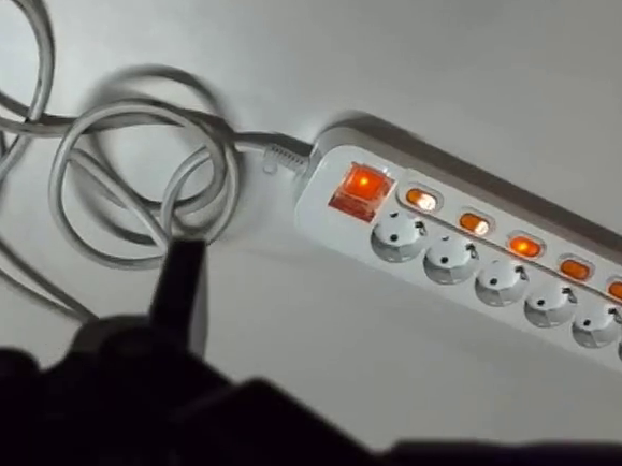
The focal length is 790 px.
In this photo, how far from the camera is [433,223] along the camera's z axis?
1.816ft

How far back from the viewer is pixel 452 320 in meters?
0.63

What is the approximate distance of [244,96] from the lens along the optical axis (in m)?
0.53

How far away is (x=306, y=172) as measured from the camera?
0.53 m

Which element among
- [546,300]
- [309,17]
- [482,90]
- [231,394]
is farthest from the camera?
[546,300]

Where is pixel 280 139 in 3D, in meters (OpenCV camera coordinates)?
(-0.021, -0.066, 0.544)

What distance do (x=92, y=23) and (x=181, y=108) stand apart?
0.263 ft

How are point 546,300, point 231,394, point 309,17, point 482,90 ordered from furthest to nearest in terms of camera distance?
point 546,300
point 482,90
point 309,17
point 231,394

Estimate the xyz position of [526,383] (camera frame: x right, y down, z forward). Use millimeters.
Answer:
(177, 123, 666)

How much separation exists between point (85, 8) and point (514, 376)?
439mm

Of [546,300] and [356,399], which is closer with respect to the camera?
[546,300]

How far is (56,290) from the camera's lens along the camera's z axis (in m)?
0.59

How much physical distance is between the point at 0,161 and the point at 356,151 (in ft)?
0.79

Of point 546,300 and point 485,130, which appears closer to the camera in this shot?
point 485,130

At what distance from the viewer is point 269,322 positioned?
2.022 feet

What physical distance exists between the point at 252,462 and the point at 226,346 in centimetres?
54.4

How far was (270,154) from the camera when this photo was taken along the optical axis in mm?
530

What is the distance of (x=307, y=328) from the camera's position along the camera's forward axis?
62.1 centimetres

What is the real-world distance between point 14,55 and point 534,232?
0.38 meters

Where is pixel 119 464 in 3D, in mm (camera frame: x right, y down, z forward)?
(-28, 34, 118)

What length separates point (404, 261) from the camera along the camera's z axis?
55.9 centimetres

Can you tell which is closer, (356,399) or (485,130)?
(485,130)

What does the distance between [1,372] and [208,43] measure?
0.43 meters
